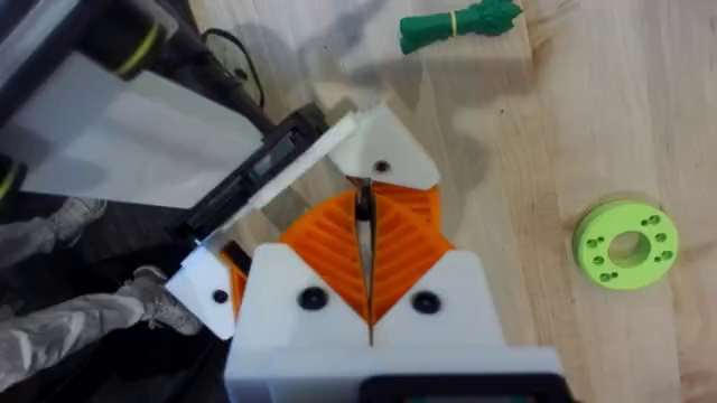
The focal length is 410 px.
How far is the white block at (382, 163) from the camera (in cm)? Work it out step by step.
Actual size ≈ 3.5 cm
Endpoints: (364, 178), (414, 138)
Size in the image = √((414 − 364)² + (178 − 138)²) = 64 px
Distance from the camera = focal length × actual size ÷ size in the image = 410 × 3.5 ÷ 64 = 22.4 cm
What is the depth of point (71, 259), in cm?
142.8
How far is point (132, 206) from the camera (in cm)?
135.5
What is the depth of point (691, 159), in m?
0.377
